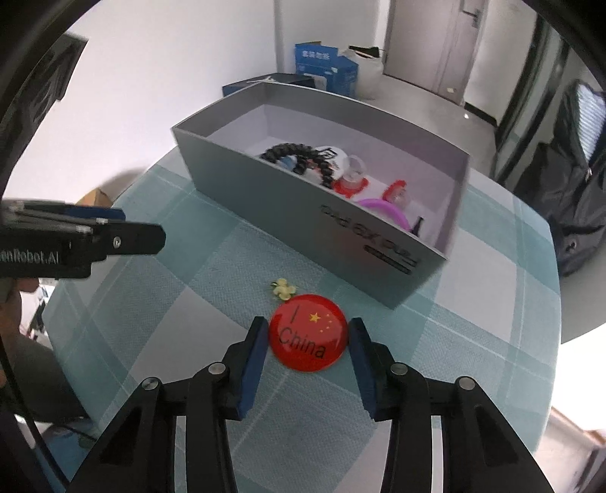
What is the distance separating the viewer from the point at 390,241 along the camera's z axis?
0.09 m

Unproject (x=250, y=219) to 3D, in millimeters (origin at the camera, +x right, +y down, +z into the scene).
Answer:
(-38, -28, 145)

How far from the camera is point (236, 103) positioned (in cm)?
15.2

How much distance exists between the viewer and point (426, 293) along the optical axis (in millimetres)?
127

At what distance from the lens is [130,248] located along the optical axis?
9.6 centimetres

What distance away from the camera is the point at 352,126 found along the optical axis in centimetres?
15.4

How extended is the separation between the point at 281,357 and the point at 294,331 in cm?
1.5

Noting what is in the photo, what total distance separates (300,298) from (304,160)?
0.09 m

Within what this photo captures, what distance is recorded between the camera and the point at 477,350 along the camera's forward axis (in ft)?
0.35

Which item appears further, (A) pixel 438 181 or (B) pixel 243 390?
(A) pixel 438 181

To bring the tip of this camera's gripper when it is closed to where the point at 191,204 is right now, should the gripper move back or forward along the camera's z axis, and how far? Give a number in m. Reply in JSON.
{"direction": "forward", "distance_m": 0.029}

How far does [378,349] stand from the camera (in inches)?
3.52

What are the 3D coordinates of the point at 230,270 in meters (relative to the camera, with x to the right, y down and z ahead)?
(-0.047, 0.005, 0.133)

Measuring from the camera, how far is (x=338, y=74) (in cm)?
89.8

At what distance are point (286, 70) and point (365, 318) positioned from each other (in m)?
1.39

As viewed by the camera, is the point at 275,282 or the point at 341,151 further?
the point at 341,151

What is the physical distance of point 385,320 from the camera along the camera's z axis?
0.393ft

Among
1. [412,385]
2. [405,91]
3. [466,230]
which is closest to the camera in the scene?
[412,385]

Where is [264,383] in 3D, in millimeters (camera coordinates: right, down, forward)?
(-22, 60, 104)

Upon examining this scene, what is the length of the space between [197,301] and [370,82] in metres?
1.54

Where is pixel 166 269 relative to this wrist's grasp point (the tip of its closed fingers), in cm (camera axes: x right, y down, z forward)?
(-9.5, -3.2, 0.3)

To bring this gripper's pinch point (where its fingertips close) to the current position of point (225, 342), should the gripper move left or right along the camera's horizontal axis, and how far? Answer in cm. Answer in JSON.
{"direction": "left", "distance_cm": 4.5}

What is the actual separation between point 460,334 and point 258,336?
0.11 metres

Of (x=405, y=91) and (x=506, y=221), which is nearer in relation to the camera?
(x=506, y=221)

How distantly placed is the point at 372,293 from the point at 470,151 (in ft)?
4.62

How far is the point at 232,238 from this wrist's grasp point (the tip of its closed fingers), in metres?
0.07

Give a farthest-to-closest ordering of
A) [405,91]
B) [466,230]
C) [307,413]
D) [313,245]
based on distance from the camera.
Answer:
1. [405,91]
2. [466,230]
3. [313,245]
4. [307,413]
